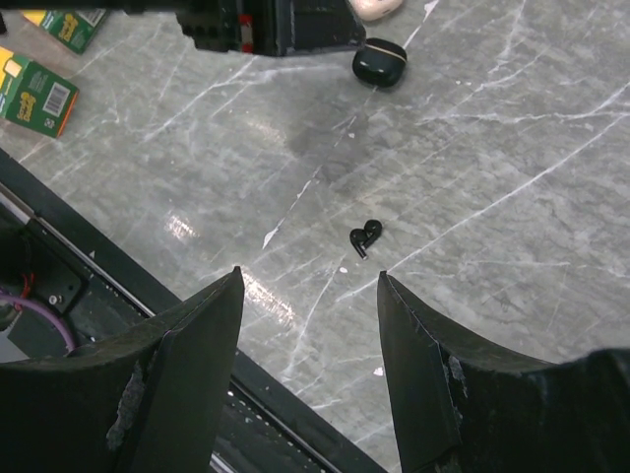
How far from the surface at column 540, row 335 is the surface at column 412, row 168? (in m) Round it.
Approximately 0.20 meters.
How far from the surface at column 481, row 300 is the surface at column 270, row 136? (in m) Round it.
Approximately 0.28 meters.
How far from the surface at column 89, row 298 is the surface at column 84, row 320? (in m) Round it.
Approximately 0.03 meters.
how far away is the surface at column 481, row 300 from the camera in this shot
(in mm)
Approximately 373 millimeters.
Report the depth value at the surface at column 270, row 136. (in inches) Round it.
Approximately 17 inches.
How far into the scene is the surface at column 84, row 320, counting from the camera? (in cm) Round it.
Approximately 45 centimeters.
